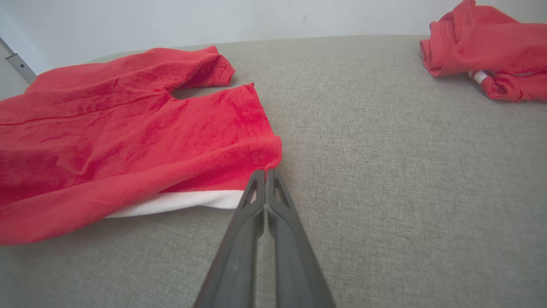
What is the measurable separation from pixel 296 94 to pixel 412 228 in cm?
15.4

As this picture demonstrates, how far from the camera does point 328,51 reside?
28.4 cm

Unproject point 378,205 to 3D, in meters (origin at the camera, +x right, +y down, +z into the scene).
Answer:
(0.064, 0.022, 0.127)

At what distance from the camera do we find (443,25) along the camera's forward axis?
0.241 meters

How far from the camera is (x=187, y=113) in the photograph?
180mm

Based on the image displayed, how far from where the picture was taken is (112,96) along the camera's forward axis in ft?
0.646

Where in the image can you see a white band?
(179,202)

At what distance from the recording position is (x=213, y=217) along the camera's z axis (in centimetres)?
13.1

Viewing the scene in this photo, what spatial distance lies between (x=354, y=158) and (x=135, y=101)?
20.7 cm

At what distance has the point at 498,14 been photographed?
0.233m

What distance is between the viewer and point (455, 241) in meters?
0.109

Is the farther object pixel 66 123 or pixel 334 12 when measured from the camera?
pixel 334 12

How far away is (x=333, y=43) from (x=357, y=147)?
230 mm

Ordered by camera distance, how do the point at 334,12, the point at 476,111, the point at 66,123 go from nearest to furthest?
the point at 476,111 < the point at 66,123 < the point at 334,12

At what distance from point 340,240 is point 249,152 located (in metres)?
0.074

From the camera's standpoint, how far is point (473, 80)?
194 mm

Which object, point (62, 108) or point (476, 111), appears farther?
point (62, 108)

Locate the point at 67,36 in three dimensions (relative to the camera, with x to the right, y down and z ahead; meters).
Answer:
(-0.743, -0.476, 0.704)
